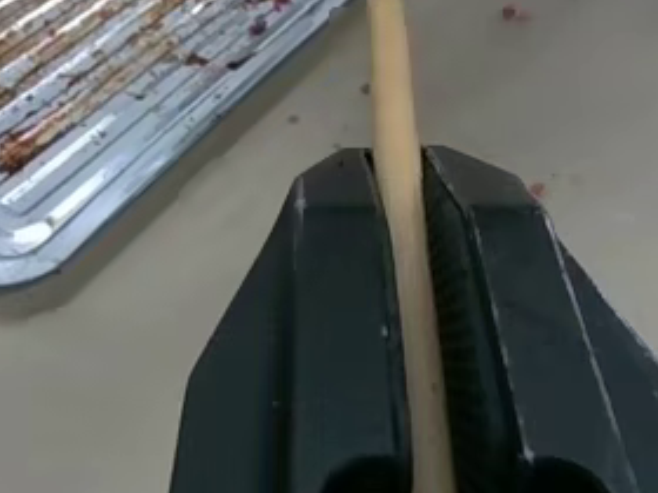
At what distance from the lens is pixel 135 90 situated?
0.844ft

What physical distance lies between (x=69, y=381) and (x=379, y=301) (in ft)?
0.506

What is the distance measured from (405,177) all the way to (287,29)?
0.627ft

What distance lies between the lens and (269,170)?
0.251 meters

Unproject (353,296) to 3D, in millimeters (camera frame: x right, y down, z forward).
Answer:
(2, 4, 71)

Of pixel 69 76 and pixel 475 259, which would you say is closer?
pixel 475 259

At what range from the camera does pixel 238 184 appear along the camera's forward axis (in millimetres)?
248

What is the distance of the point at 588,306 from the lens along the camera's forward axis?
7.2cm

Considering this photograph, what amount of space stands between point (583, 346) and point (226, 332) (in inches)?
1.05

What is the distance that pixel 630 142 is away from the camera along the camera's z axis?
26.3cm

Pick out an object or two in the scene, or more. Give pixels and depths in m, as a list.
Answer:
- silver tray [1,50]: 0.266 m

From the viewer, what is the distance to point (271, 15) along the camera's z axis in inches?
11.00

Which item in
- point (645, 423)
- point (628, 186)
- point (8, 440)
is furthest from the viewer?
point (628, 186)

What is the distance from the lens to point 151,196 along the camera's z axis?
0.240m

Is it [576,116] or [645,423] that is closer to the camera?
[645,423]

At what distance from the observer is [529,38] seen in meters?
0.290

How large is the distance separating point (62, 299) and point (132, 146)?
0.149 feet

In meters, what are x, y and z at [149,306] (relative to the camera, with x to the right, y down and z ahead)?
(-0.042, 0.014, 0.223)
